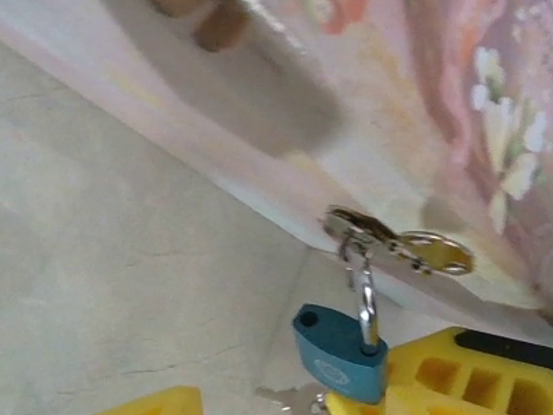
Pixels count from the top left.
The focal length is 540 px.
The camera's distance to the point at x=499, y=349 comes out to 14.6 cm.
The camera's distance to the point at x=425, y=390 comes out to 8.5 cm.
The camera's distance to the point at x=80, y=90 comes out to 13.3 cm.
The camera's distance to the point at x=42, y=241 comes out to 13.6 cm.
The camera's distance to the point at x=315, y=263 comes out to 20.1 cm.
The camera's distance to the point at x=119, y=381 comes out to 15.4 cm.
